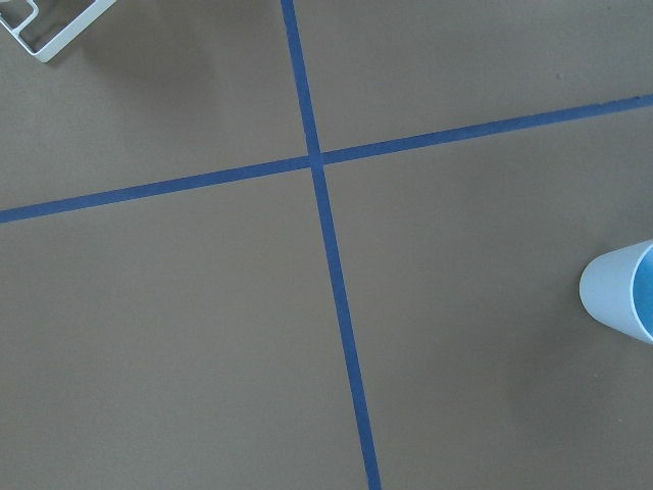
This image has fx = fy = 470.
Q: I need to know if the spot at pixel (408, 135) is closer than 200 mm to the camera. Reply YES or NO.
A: NO
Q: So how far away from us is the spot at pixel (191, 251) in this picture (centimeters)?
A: 37.8 cm
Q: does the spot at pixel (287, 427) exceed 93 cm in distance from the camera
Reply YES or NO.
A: NO
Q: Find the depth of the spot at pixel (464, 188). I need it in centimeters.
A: 37.9 cm
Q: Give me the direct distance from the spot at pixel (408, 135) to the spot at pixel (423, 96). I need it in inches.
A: 1.3 in
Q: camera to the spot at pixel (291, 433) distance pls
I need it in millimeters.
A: 372 mm
